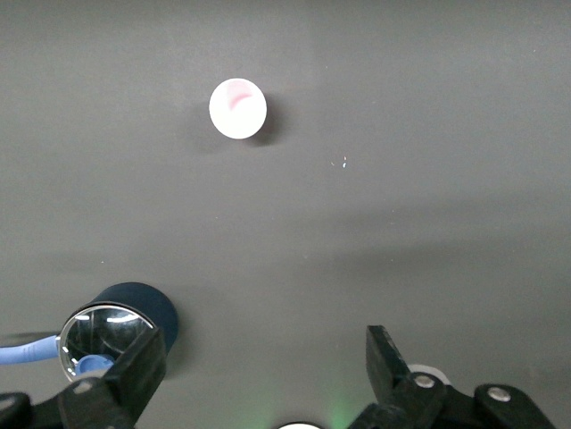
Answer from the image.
The TCP, moving up or down in the tool frame to center on the pink cup, needs to go 18.7 centimetres up.
The arm's lateral step to align the jaws with the pink cup is 6.1 centimetres to the left.
Ignoring sideways offset, the pink cup is ahead of the fingertips along the approach axis by 34.5 centimetres.
